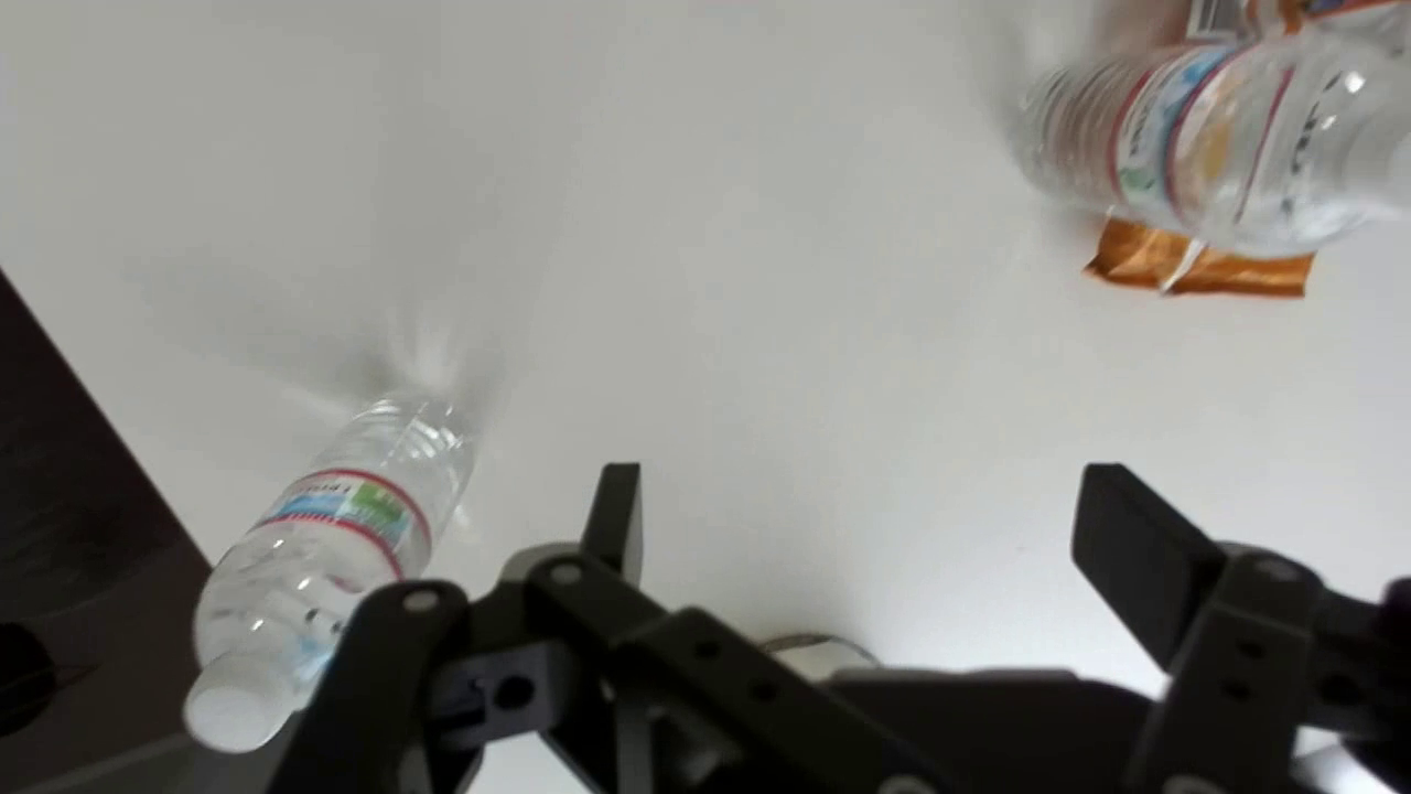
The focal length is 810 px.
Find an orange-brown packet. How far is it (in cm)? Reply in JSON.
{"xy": [1139, 257], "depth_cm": 37.8}
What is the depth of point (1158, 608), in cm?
13.2
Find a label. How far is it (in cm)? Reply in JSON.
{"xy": [349, 500], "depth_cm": 29.9}
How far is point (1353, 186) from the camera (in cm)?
21.3
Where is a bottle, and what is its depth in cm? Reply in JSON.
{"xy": [340, 542], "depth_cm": 28.1}
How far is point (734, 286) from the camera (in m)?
0.40
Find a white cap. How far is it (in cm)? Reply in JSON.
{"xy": [243, 704], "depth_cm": 24.4}
